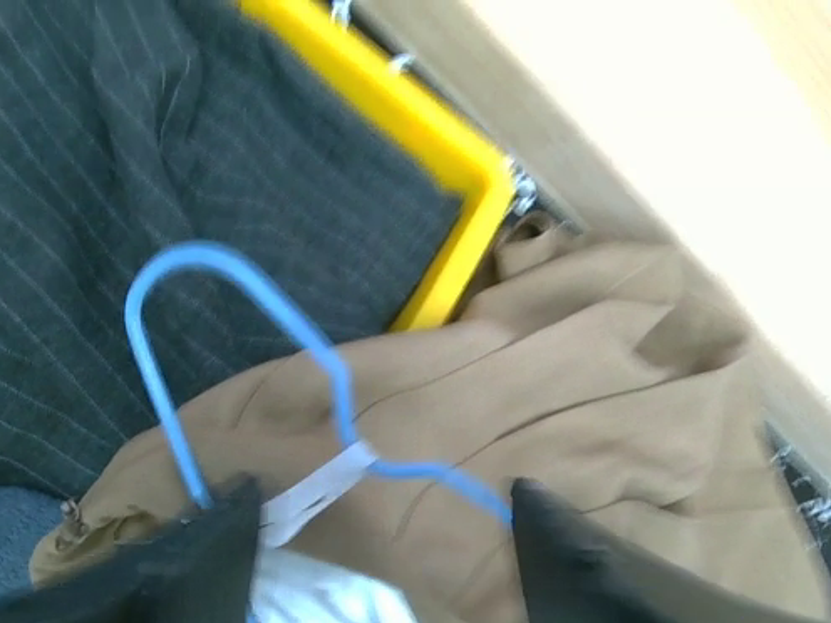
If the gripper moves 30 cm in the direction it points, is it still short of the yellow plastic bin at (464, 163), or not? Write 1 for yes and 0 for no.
0
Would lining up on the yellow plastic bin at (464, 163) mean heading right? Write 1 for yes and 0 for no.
1
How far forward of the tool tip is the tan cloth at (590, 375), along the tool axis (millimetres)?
Approx. 115 mm
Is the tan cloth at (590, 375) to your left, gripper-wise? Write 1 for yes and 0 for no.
0
